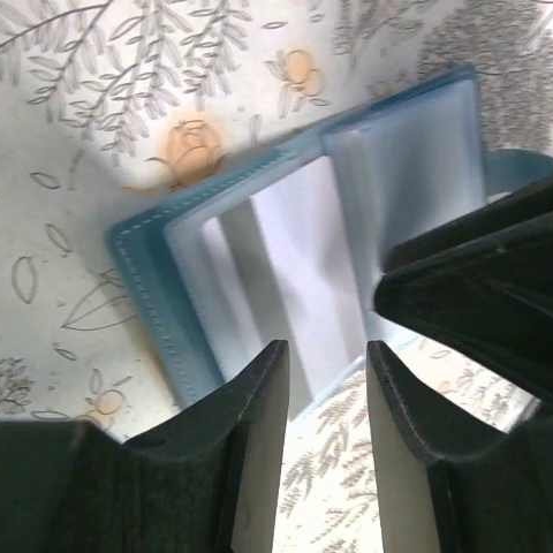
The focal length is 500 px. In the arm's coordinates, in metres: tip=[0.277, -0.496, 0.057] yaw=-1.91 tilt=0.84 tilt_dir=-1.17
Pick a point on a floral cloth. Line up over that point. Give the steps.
Floral cloth: at (44, 110)
Where the gripper would land: (278, 315)
Offset right in the picture ≈ -0.059 m
Offset up in the picture ≈ 0.067 m
Picture right, in the arm's axes = (cos(yaw), sin(yaw)) = (cos(-1.91), sin(-1.91)) = (-0.333, -0.943)
Picture up, in the arm's axes = (-sin(yaw), cos(yaw)) = (0.943, -0.333)
Move = offset right · picture right + offset up · picture up = -0.059 · (-0.333, -0.943) + 0.067 · (0.943, -0.333) = (0.083, 0.033) m
New position = tip + move = (0.277, -0.496) + (0.083, 0.033) = (0.360, -0.463) m
Length of the move = √(0.083² + 0.033²) = 0.089 m
Lined up already (within 0.02 m)? 0.089 ≥ 0.02, so no
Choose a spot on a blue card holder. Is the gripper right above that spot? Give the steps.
Blue card holder: at (407, 161)
Where the gripper would land: (278, 315)
Offset right in the picture ≈ 0.060 m
Offset up in the picture ≈ 0.048 m
Picture right, in the arm's axes = (cos(yaw), sin(yaw)) = (cos(-1.91), sin(-1.91)) = (-0.333, -0.943)
Picture up, in the arm's axes = (-sin(yaw), cos(yaw)) = (0.943, -0.333)
Move = offset right · picture right + offset up · picture up = 0.060 · (-0.333, -0.943) + 0.048 · (0.943, -0.333) = (0.025, -0.073) m
New position = tip + move = (0.277, -0.496) + (0.025, -0.073) = (0.302, -0.569) m
Length of the move = √(0.025² + (-0.073)²) = 0.077 m
Lined up (within 0.02 m)? 0.077 ≥ 0.02, so no
